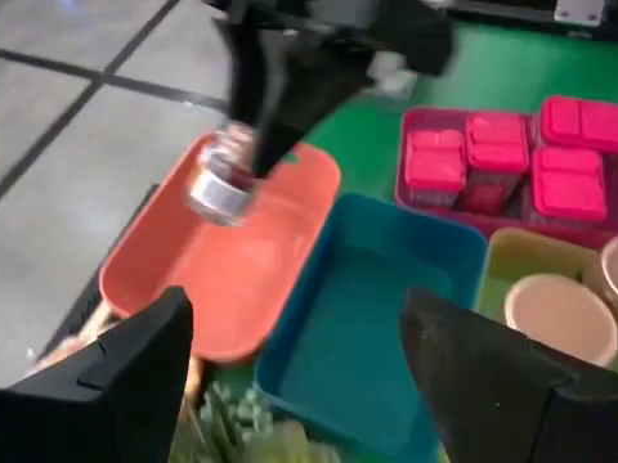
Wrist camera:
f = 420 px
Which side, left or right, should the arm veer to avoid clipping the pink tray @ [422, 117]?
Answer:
left
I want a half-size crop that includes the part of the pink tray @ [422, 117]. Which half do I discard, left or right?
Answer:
left
